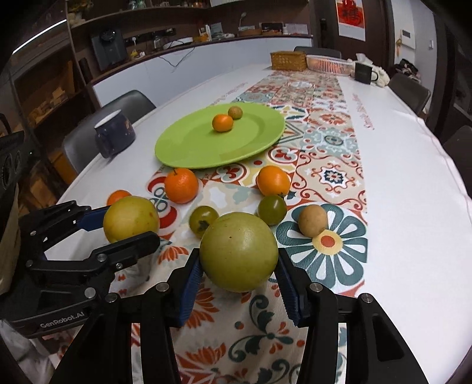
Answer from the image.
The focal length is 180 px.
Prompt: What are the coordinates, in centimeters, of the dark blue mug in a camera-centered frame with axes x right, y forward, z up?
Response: -27.6, 31.7, 15.5

